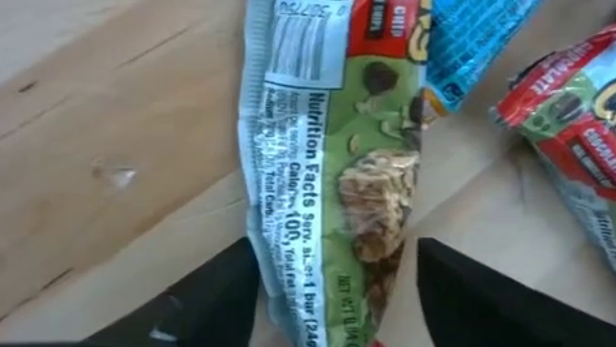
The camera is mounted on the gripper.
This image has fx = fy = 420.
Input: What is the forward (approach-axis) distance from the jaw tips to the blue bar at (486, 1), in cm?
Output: Roughly 1.1 cm.
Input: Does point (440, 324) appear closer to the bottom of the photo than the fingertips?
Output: Yes.
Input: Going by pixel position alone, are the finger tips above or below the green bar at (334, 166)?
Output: The finger tips appear below the green bar at (334, 166) in the frame.
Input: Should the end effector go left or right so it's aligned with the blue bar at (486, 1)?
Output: Right for the blue bar at (486, 1).
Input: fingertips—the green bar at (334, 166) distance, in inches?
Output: My estimate: 1.1 in.
